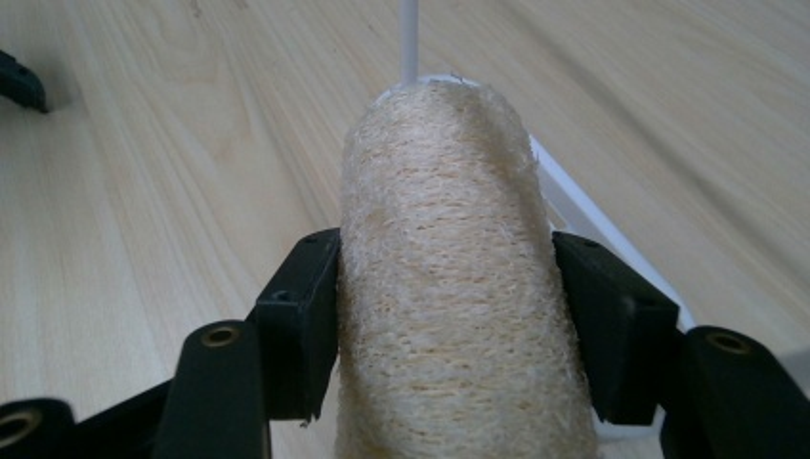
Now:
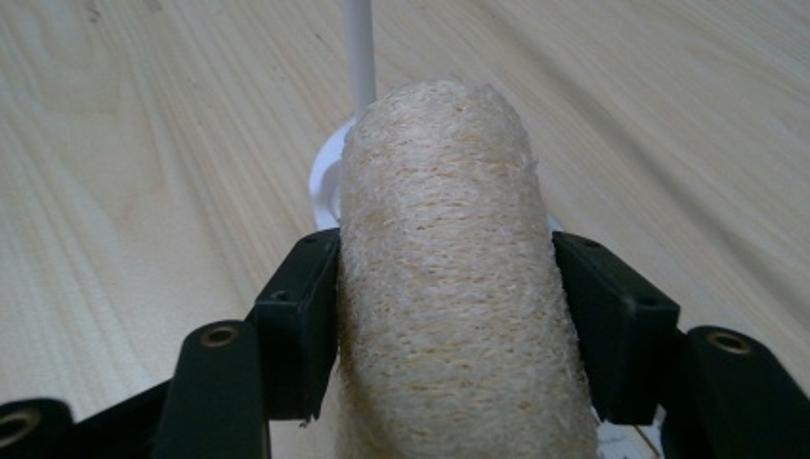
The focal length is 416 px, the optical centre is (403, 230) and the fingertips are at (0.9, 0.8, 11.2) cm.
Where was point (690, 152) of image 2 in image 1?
[675, 119]
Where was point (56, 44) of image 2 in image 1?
[169, 33]
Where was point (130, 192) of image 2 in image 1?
[226, 138]
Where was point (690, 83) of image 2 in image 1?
[678, 64]
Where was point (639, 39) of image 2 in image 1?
[635, 29]
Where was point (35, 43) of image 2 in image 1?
[154, 32]
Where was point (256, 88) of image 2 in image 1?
[321, 66]
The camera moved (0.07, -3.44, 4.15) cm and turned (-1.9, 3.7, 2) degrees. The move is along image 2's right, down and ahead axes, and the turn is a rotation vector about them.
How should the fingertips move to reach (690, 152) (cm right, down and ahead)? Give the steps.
In image 1: (675, 119)
Lens distortion: small
Corrected for the turn = (675, 119) rotated by (1.9, -3.7, -2) degrees = (636, 100)
Parallax in x = 636 - 690 = -54 px
Pixels from centre = 636 - 403 = 233 px
Depth = (focal length · move right - pixels from centre · move ahead) / parallax = (416 · 0.07 - 233 · 4.15) / (-54) = (29.12 - 966.95) / (-54) = -937.83 / (-54) = 17.4 cm
Right of the camera = (x - centre x) · depth / focal length = (690 - 403) · 17.4 / 416 = 12.0 cm
Down from the camera = (y - centre y) · depth / focal length = (152 - 230) · 17.4 / 416 = -3.3 cm
From the fingertips = (right, down, depth) - fingertips = (12.0, -3.3, 17.4) - (0.9, 0.8, 11.2) = (11.1, -4.1, 6.2) cm
Between the fingers? no
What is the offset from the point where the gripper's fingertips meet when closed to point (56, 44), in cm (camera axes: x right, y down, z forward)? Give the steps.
In image 1: (169, 33)
Lens distortion: small
Corrected for the turn = (169, 33) rotated by (1.9, -3.7, -2) degrees = (120, 17)
Parallax in x = 120 - 56 = 64 px
Pixels from centre = 120 - 403 = -283 px
Depth = (focal length · move right - pixels from centre · move ahead) / parallax = (416 · 0.07 - (-283) · 4.15) / 64 = (29.12 - (-1174.45)) / 64 = 1203.57 / 64 = 18.8 cm
Right of the camera ≈ -15.8 cm
Down from the camera ≈ -8.5 cm
From the fingertips = (right, down, depth) - fingertips = (-15.8, -8.5, 18.8) - (0.9, 0.8, 11.2) = (-16.7, -9.3, 7.6) cm
Between the fingers? no
